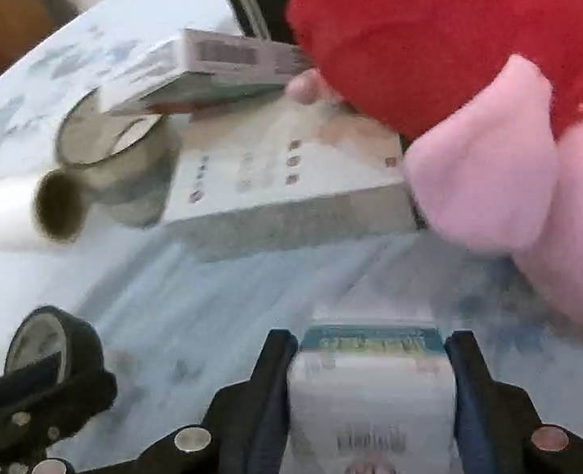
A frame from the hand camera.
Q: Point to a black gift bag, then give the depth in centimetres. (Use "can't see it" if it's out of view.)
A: can't see it
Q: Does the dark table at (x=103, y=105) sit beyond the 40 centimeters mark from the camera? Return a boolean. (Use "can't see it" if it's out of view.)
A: can't see it
